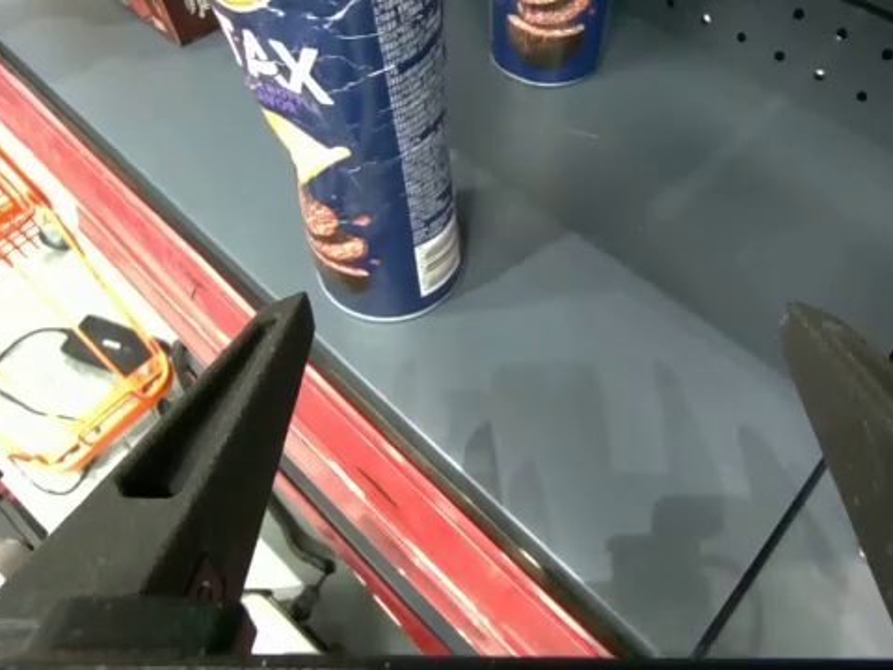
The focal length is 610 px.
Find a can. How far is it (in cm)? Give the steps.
Position in the image: (549, 30)
Edges: (492, 42), (601, 42)
Span in the image = 601 - 492 = 109 px
Actual span ≈ 6.2 cm
Depth = focal length · actual span / span in the image = 610 · 6.2 / 109 = 34.7 cm
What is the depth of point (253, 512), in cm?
9.1
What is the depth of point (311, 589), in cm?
98.4
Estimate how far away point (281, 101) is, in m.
0.170
